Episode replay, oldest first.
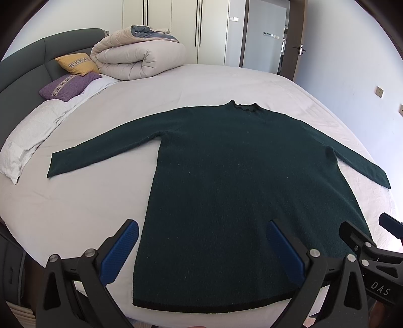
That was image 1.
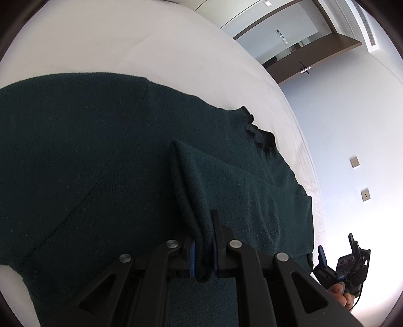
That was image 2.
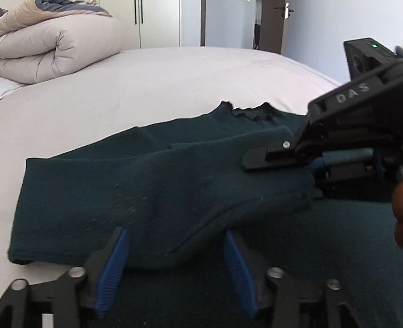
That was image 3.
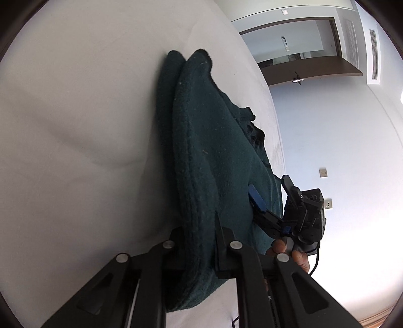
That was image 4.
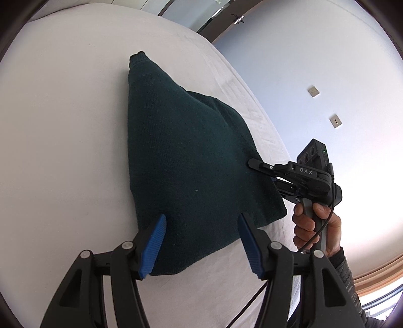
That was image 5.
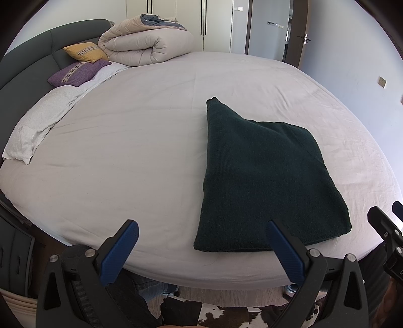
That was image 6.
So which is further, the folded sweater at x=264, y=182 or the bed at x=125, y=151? bed
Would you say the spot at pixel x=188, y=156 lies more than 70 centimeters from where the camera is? no
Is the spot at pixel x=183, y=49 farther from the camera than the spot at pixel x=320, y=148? yes
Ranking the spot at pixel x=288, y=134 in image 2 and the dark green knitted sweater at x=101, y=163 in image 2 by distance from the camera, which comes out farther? spot at pixel x=288, y=134 in image 2
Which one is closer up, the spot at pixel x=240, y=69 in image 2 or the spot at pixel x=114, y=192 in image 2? spot at pixel x=114, y=192 in image 2
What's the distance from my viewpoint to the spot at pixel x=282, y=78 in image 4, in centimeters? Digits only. 163.4
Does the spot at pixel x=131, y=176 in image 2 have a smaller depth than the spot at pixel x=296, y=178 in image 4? yes
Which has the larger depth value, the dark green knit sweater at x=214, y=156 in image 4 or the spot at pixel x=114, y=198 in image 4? dark green knit sweater at x=214, y=156 in image 4
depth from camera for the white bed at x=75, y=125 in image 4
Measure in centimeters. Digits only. 6.0
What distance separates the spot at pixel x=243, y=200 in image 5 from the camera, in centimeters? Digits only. 21.7
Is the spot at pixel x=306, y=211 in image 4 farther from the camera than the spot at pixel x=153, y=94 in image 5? yes
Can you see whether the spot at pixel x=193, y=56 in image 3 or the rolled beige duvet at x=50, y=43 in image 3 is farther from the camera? spot at pixel x=193, y=56 in image 3
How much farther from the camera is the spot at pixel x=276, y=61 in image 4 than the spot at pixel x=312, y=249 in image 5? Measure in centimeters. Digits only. 240.7
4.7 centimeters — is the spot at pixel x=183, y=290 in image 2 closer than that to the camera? no
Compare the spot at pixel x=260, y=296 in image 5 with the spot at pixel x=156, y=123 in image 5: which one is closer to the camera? spot at pixel x=156, y=123 in image 5
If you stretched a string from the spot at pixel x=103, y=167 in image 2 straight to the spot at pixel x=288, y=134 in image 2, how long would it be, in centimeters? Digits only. 57.2
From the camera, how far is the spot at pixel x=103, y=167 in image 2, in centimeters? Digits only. 8.9
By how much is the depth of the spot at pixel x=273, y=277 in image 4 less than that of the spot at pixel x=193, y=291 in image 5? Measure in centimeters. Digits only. 7.9
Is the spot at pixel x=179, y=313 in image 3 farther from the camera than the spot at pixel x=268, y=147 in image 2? no
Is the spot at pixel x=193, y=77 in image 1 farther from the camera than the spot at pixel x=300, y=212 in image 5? yes
